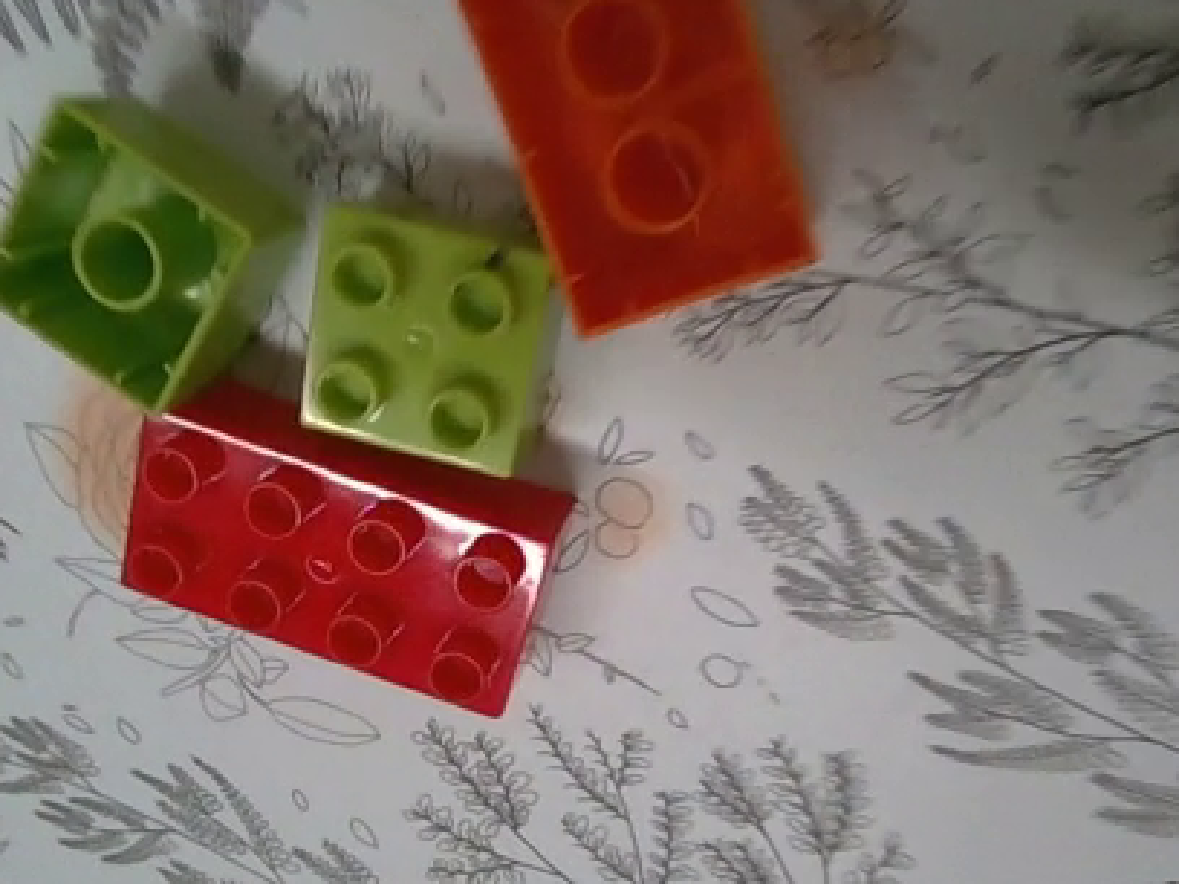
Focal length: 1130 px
> If a tape measure were stretched from the red brick at pixel (348, 547) to the orange brick at pixel (631, 88), which way would it unroll in the image, left or right?
right
> Does a push to the left in the image carry the red brick at pixel (348, 547) toward or away from the orange brick at pixel (631, 88)?
away from
